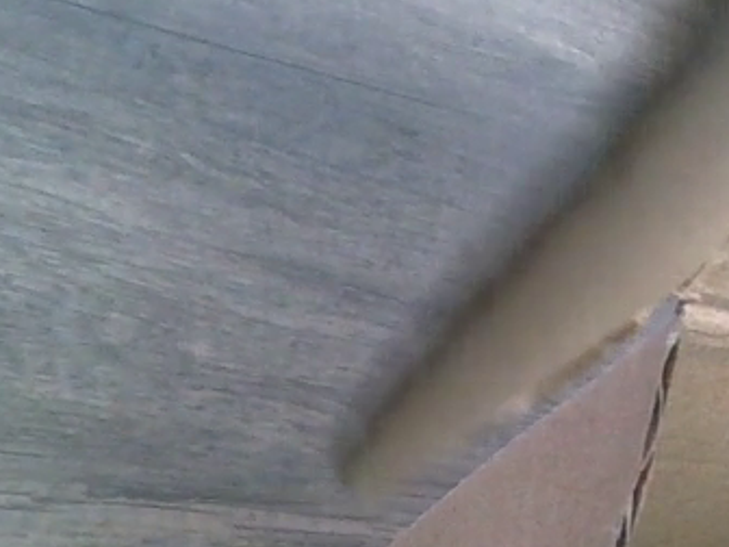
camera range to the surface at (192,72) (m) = 0.255
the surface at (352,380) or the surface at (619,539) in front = surface at (619,539)
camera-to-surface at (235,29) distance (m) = 0.269
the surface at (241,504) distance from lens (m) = 0.198
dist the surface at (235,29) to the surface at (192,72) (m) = 0.024
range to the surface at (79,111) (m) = 0.234
